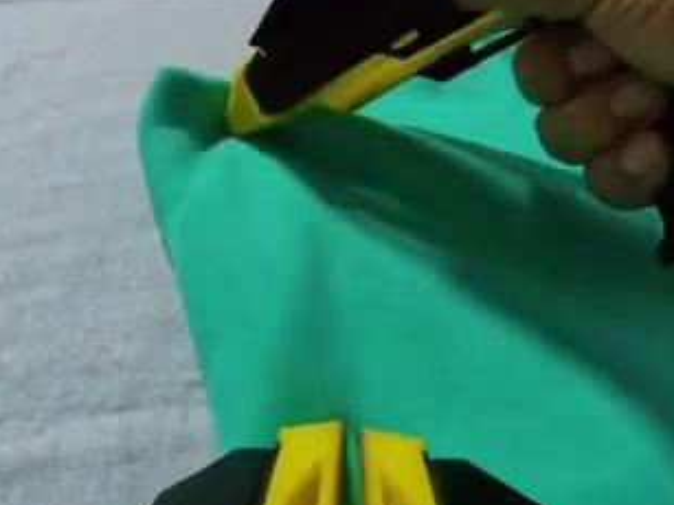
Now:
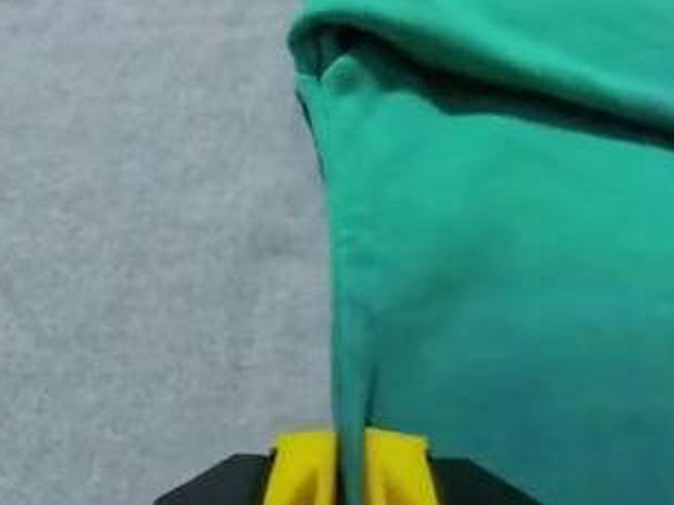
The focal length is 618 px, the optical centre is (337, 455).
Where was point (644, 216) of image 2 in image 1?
out of view
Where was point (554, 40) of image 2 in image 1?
out of view
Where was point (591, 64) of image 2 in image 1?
out of view
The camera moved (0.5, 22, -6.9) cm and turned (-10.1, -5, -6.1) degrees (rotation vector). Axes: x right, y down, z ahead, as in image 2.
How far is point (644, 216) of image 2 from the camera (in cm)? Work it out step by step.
In image 1: out of view, so can't triangulate
Depth ≈ 23.8 cm
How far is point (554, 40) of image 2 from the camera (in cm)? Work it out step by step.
In image 1: out of view, so can't triangulate
Depth ≈ 25.0 cm
